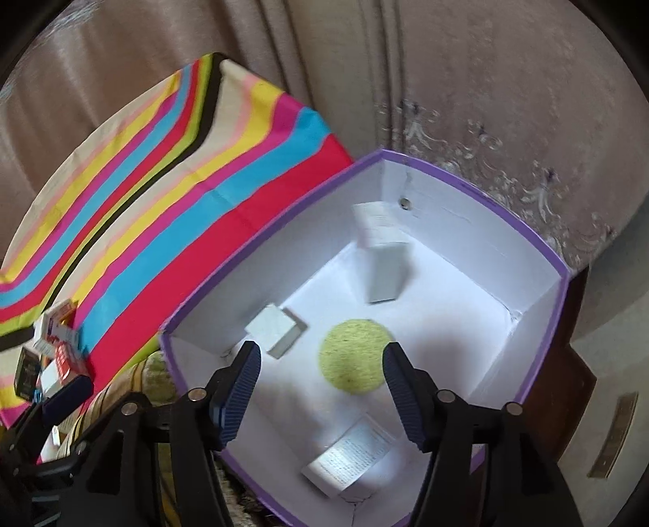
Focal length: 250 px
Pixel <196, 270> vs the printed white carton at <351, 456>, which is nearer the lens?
The printed white carton at <351, 456> is nearer the lens.
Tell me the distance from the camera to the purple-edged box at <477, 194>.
I'd estimate 19.9 centimetres.
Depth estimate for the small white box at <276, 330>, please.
24.9 centimetres from the camera.
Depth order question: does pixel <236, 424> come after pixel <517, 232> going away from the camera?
no
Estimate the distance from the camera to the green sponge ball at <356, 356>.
Its depth is about 24.5 centimetres.
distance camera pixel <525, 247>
Maybe 17.9 centimetres.
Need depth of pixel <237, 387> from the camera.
The depth is 8.1 centimetres.
